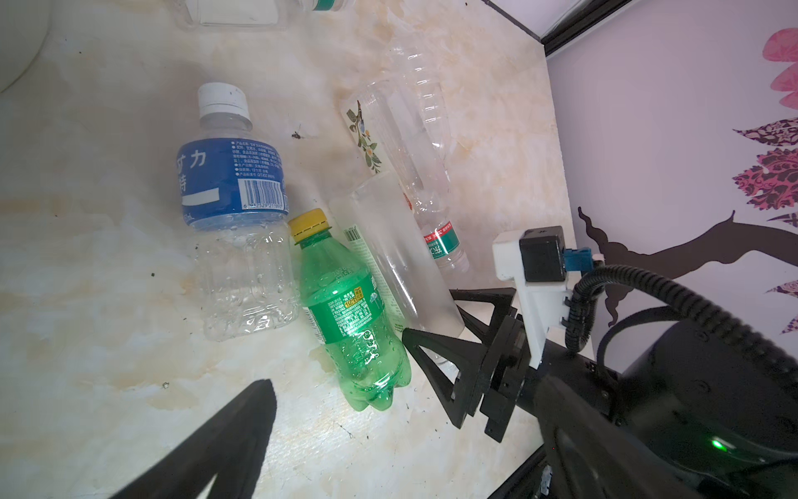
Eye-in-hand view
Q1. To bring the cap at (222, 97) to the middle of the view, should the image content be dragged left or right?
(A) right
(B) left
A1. (A) right

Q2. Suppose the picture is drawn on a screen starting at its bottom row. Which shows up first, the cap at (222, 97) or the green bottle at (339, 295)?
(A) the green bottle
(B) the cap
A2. (A) the green bottle

